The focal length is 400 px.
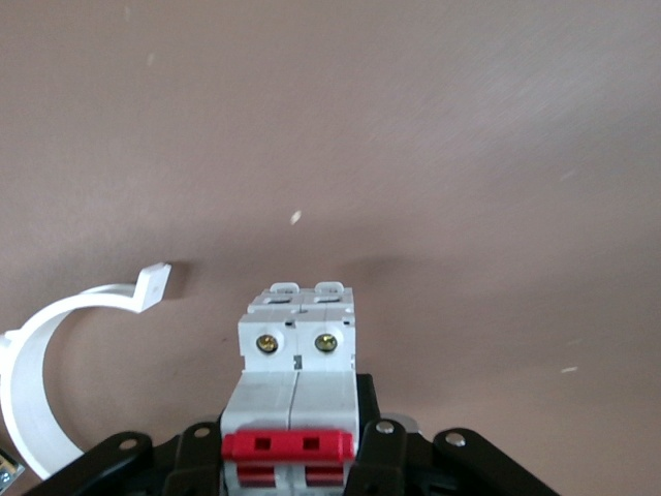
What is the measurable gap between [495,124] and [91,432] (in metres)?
0.273

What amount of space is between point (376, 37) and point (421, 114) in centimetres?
4.1

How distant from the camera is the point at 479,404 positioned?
0.679 ft

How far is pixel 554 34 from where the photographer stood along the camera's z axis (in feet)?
0.582

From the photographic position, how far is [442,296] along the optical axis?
20.0 centimetres

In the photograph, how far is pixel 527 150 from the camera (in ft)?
0.610

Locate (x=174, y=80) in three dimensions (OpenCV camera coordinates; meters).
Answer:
(-0.077, -0.082, 0.193)

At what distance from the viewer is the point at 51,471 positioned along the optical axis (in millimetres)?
217

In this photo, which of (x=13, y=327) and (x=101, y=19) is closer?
(x=101, y=19)

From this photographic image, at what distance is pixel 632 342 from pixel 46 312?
0.953 ft

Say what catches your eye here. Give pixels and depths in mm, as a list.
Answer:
- circuit breaker (297, 398): 111 mm

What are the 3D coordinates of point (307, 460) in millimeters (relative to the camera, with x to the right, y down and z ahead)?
(-6, 53, 100)

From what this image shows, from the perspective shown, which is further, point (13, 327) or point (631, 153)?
point (13, 327)

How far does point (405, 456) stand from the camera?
0.102 metres

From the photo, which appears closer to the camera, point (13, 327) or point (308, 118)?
point (308, 118)

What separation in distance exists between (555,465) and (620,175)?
0.152 m

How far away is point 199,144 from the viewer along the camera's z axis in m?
0.197

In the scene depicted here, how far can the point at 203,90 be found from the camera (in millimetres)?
193
